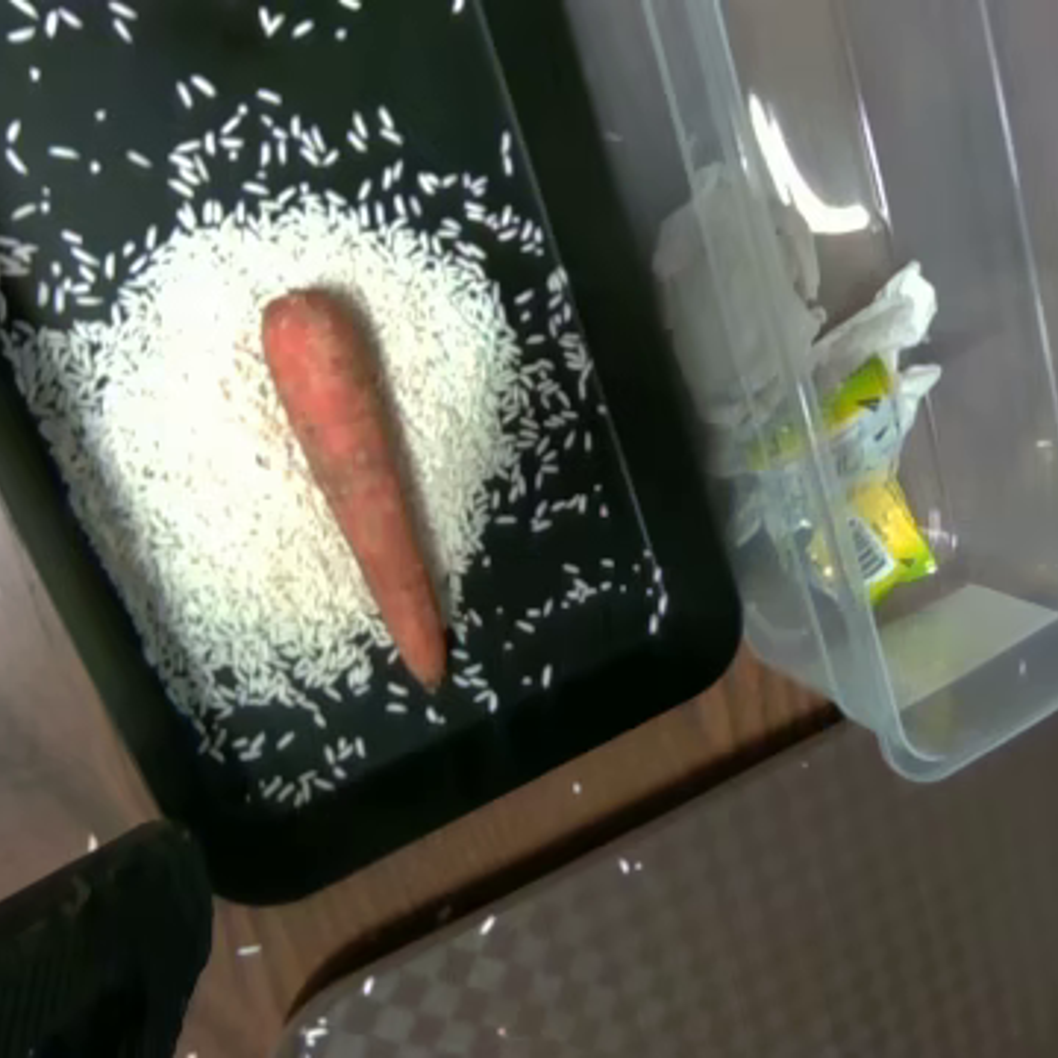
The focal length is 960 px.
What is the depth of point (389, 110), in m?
0.29
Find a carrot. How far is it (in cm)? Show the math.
Location: (318, 357)
Edges: (293, 294), (443, 671)
Apparent size = sqrt((443 - 293)^2 + (671 - 294)^2) = 406 px
True size ≈ 12.5 cm
Depth = focal length * true size / apparent size = 960 * 12.5 / 406 = 29.6 cm
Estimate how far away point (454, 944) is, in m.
0.34
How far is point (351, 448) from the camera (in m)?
0.28
